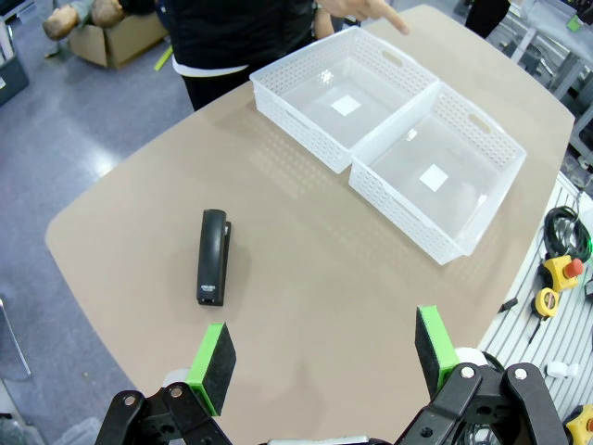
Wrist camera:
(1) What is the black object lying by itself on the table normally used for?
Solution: It is a stapler, used for fastening sheets of paper together.
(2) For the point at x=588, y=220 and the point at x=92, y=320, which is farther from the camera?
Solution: point at x=588, y=220
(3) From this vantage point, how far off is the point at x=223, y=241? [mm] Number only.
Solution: 412
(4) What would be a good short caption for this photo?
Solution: Robot gripper above a tan work table
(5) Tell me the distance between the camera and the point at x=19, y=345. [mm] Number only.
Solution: 1113
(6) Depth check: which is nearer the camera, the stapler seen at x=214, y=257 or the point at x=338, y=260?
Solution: stapler seen at x=214, y=257
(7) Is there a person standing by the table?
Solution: Yes, someone in dark clothing is standing at its far edge.
